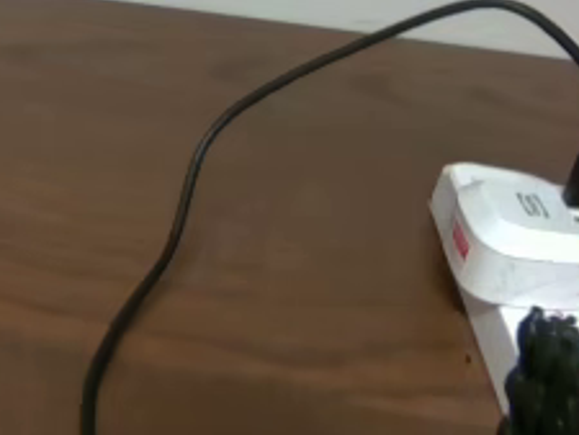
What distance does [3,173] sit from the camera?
40.1 centimetres

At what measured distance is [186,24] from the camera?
1.907 ft

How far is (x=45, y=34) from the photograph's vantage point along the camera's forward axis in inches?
20.97

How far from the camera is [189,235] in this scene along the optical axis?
395 millimetres

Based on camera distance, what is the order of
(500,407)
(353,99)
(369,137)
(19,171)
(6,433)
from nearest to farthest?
1. (6,433)
2. (500,407)
3. (19,171)
4. (369,137)
5. (353,99)

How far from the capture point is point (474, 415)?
346mm

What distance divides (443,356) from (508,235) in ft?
0.185

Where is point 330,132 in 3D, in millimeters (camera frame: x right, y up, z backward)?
(22, 49, -496)

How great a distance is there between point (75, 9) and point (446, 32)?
10.48 inches

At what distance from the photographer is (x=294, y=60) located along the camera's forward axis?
56.4 cm

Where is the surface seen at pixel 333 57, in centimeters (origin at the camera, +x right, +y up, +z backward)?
(2.8, 10.6, -57.3)

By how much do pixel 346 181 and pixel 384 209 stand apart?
2.7 centimetres

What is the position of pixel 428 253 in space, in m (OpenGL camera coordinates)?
(0.061, -0.016, -0.421)

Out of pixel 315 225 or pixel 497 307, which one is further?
pixel 315 225

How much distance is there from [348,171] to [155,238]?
4.93 inches

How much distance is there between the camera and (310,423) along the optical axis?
323 mm

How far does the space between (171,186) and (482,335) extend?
0.509ft

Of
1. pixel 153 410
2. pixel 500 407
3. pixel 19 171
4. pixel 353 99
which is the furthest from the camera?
pixel 353 99

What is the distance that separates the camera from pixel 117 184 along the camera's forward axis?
1.362 feet

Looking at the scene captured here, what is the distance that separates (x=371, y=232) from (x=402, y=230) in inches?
0.65

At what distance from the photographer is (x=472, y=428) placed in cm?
34.0

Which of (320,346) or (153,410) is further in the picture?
(320,346)

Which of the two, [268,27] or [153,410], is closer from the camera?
[153,410]
